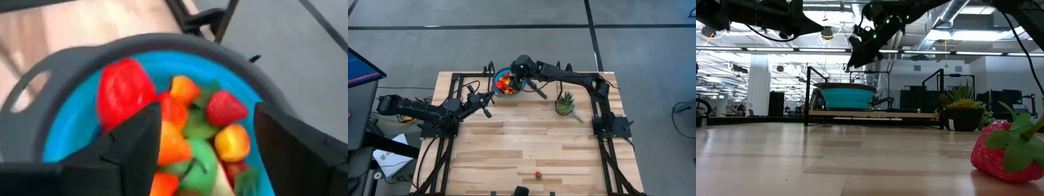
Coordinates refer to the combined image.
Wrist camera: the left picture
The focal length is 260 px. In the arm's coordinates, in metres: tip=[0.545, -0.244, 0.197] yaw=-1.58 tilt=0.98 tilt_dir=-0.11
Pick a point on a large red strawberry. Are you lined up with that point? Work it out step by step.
Large red strawberry: at (124, 92)
Going straight down, the gripper lands at: (179, 169)
Error right in the image ≈ -0.046 m
Error up in the image ≈ 0.054 m
Image right, in the arm's axes = (cos(yaw), sin(yaw)) = (cos(-1.58), sin(-1.58)) = (-0.009, -1.000)
Image up, in the arm's axes = (-sin(yaw), cos(yaw)) = (1.000, -0.009)
Move = error right * image right + error up * image up = -0.046 * (-0.009, -1.000) + 0.054 * (1.000, -0.009) = (0.054, 0.046) m
Target = tip + move = (0.545, -0.244) + (0.054, 0.046) = (0.599, -0.198) m
Distance to move = sqrt(0.054^2 + 0.046^2) = 0.071 m
Lined up (within 0.02 m)? 0.071 >= 0.02, so no
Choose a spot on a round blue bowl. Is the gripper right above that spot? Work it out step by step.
Round blue bowl: at (74, 69)
Going straight down, the gripper lands at: (179, 169)
Error right in the image ≈ -0.086 m
Error up in the image ≈ 0.066 m
Image right, in the arm's axes = (cos(yaw), sin(yaw)) = (cos(-1.58), sin(-1.58)) = (-0.009, -1.000)
Image up, in the arm's axes = (-sin(yaw), cos(yaw)) = (1.000, -0.009)
Move = error right * image right + error up * image up = -0.086 * (-0.009, -1.000) + 0.066 * (1.000, -0.009) = (0.067, 0.085) m
Target = tip + move = (0.545, -0.244) + (0.067, 0.085) = (0.612, -0.159) m
Distance to move = sqrt(0.067^2 + 0.085^2) = 0.108 m
Lined up (within 0.02 m)? 0.108 >= 0.02, so no
